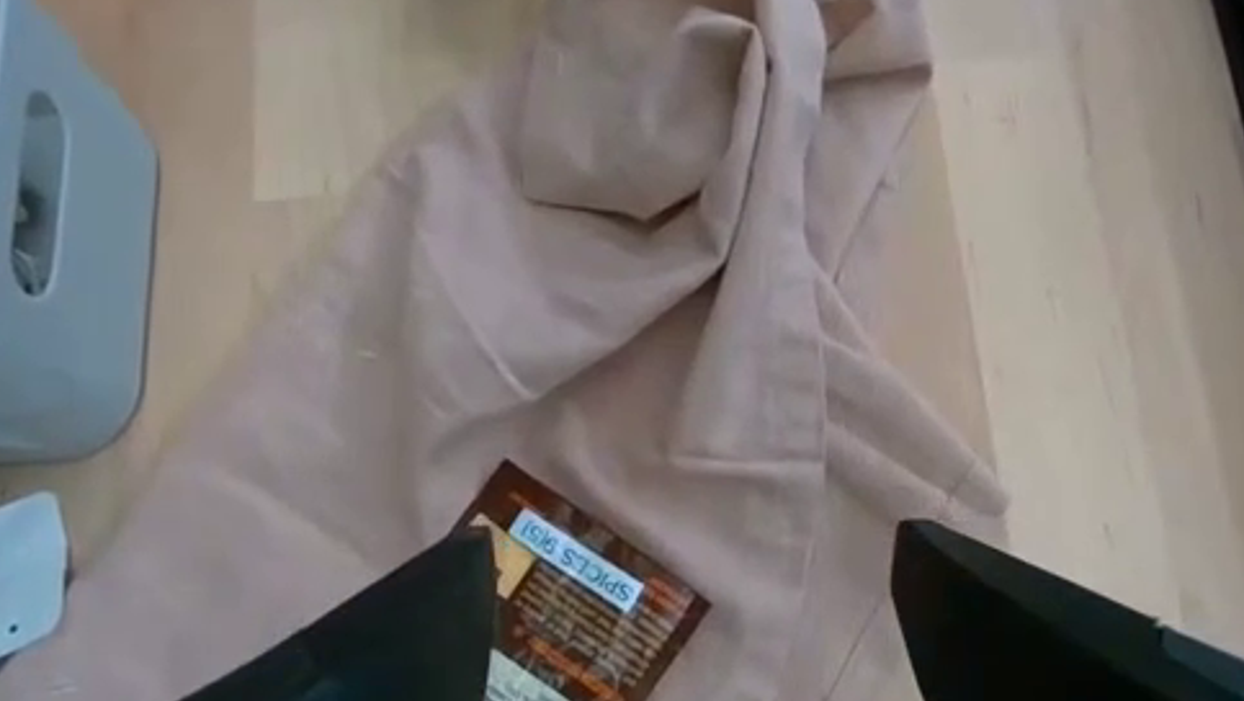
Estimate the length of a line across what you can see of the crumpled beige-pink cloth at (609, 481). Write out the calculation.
Real size ≈ 22.5 cm
Opposite edges: (313, 262), (881, 682)
Apparent size = sqrt((881 - 313)^2 + (682 - 262)^2) = 706 px
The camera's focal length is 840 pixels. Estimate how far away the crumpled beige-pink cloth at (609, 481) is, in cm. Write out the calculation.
Depth = focal length * real size / apparent size = 840 * 22.5 / 706 = 26.8 cm
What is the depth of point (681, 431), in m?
0.250
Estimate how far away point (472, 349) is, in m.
0.252
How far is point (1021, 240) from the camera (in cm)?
27.3
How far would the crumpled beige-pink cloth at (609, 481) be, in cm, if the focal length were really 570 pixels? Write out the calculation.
Depth = focal length * real size / apparent size = 570 * 22.5 / 706 = 18.2 cm
